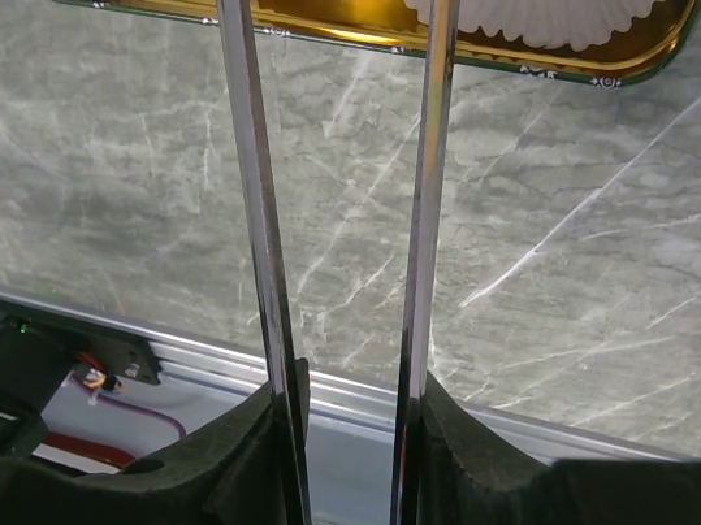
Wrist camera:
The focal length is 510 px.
**Question:** Give the horizontal offset in the image from the fingertips to the gold tray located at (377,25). In cm, please. Tell me briefly.
**Answer:** Estimate: 0.6 centimeters right.

**Question:** How far is the gold tray in front of your fingers, counting only the gripper's forward direction? In cm, please. Tell me briefly.
**Answer:** 5.5 centimeters or so.

